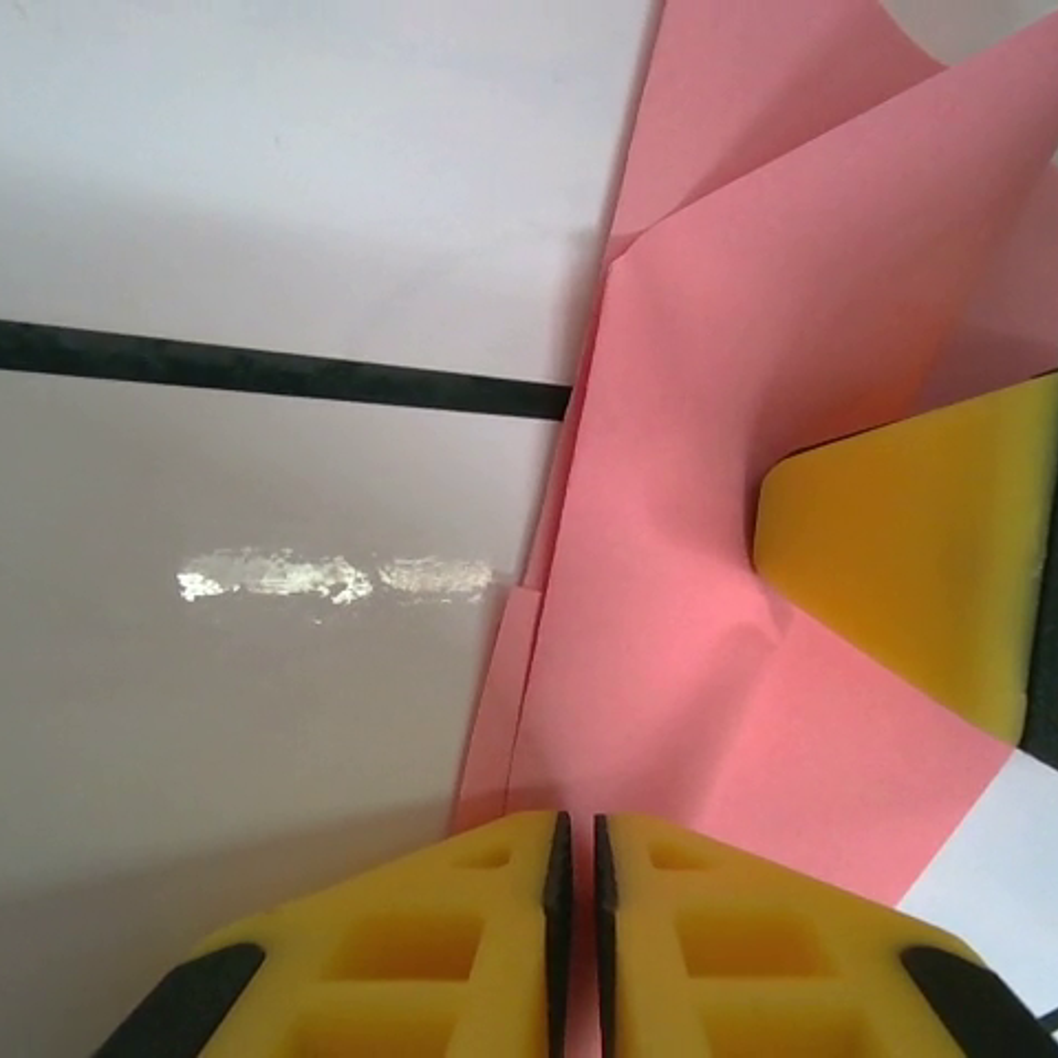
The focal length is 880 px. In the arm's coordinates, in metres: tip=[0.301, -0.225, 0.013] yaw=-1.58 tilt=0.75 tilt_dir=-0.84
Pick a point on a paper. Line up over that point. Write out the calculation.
Paper: pixel (843, 236)
Where the gripper would land: (559, 839)
Gap right in the image ≈ 0.045 m
Gap up in the image ≈ 0.076 m
Image right, in the arm's axes = (cos(yaw), sin(yaw)) = (cos(-1.58), sin(-1.58)) = (-0.009, -1.000)
Image up, in the arm's axes = (-sin(yaw), cos(yaw)) = (1.000, -0.009)
Move = gap right · image right + gap up · image up = 0.045 · (-0.009, -1.000) + 0.076 · (1.000, -0.009) = (0.076, -0.046) m
New position = tip + move = (0.301, -0.225) + (0.076, -0.046) = (0.377, -0.271) m
Length of the move = √(0.076² + (-0.046)²) = 0.089 m
Lined up before the move (within 0.02 m)? 0.089 ≥ 0.02, so no
